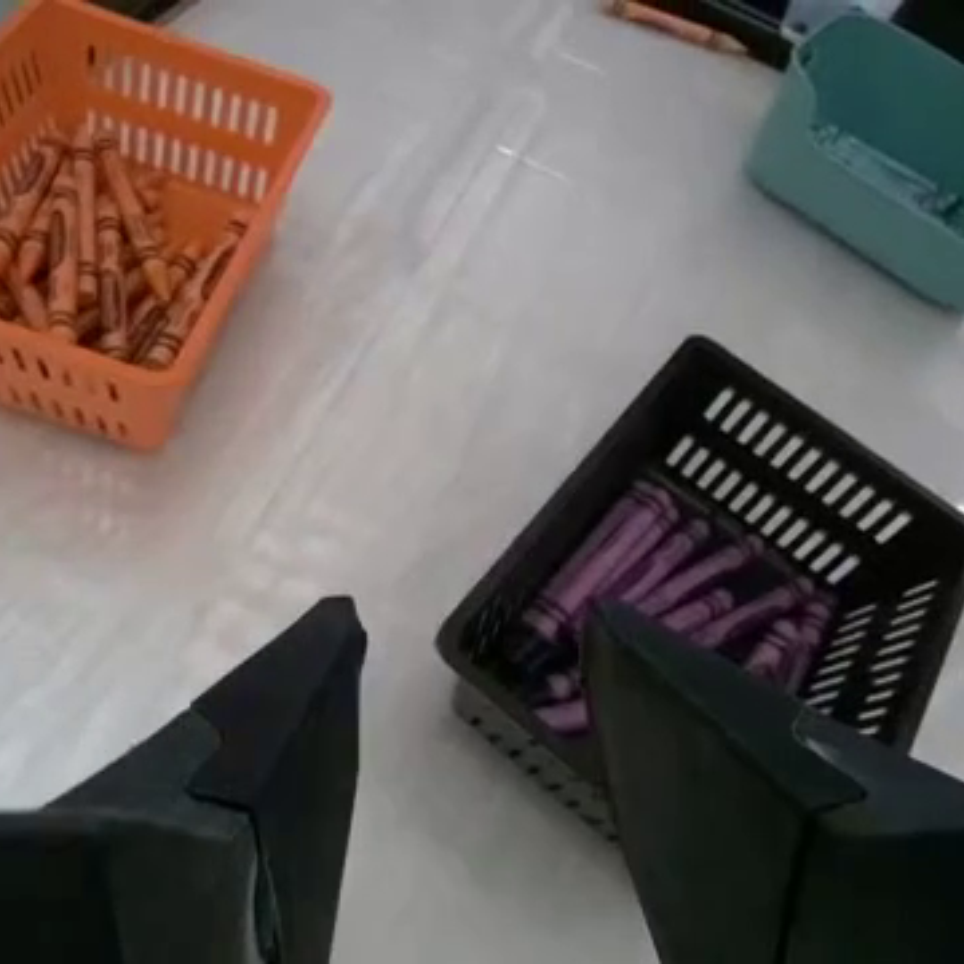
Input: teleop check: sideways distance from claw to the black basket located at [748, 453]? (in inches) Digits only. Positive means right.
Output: +4.5
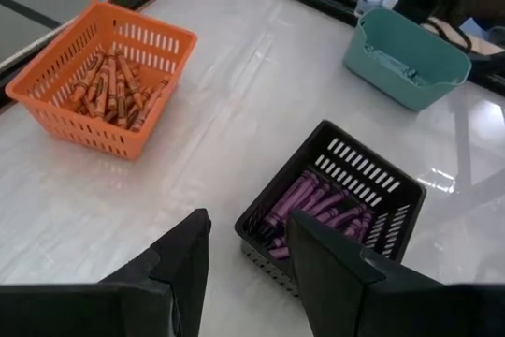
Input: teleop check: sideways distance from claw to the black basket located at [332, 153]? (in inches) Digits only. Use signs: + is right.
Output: +4.1
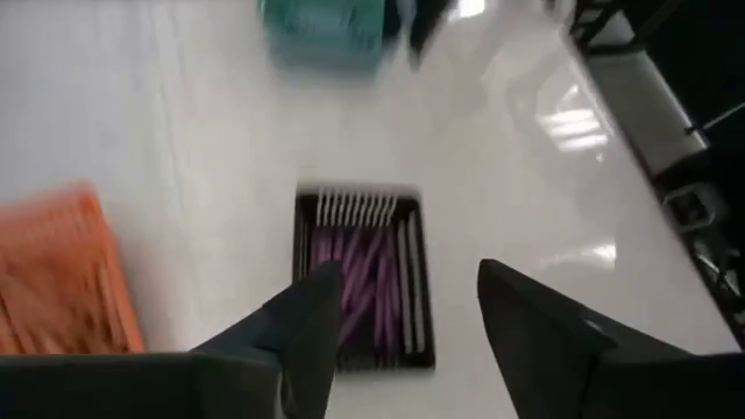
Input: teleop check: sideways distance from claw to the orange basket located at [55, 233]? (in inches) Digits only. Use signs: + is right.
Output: -10.9
